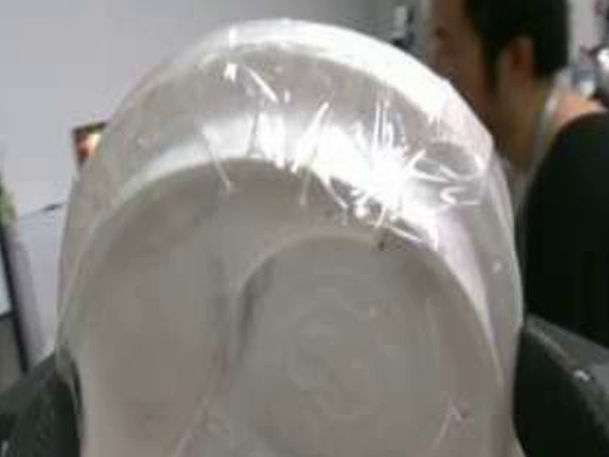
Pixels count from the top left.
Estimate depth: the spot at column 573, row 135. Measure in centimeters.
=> Depth: 104.2 cm.
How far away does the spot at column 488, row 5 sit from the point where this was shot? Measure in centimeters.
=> The spot at column 488, row 5 sits about 104.5 cm away.
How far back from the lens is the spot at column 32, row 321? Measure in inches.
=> Estimated at 117.3 in.
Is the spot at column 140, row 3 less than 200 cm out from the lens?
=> No.
